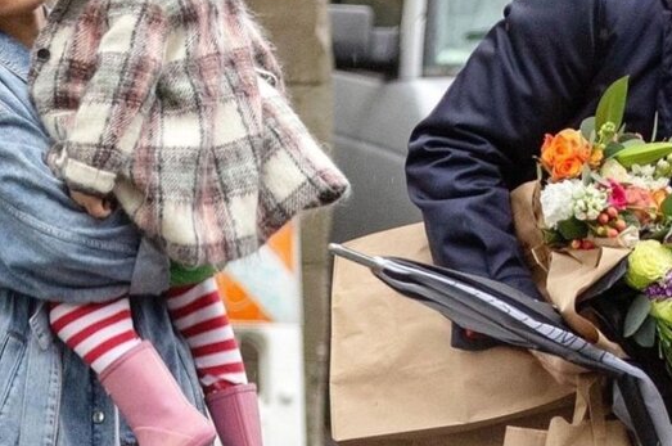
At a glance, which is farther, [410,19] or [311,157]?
[410,19]

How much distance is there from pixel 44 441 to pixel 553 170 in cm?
89

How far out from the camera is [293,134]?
25.9 feet

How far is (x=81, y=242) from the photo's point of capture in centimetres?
743

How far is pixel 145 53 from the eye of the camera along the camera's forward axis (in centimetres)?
748

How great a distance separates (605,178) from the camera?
7.21 metres

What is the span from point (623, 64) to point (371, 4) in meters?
8.27

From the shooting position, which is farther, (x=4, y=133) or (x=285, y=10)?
(x=285, y=10)

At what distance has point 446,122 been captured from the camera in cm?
753

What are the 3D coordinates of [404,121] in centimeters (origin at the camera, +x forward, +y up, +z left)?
(1434, 29, -19)

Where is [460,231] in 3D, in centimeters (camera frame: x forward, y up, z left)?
(738, -1, -18)

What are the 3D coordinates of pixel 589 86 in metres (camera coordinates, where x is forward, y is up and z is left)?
(7.61, 0.21, -0.38)

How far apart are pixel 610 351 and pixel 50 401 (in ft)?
3.04

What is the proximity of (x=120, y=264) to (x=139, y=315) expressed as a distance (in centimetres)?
25

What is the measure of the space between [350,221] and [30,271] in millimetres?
7567

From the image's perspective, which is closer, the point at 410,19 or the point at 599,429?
the point at 599,429

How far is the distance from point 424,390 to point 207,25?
0.68 meters

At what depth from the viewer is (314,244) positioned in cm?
1350

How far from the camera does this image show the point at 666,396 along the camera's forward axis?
7565mm

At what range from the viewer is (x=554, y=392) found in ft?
24.0

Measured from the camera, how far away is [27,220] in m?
7.42
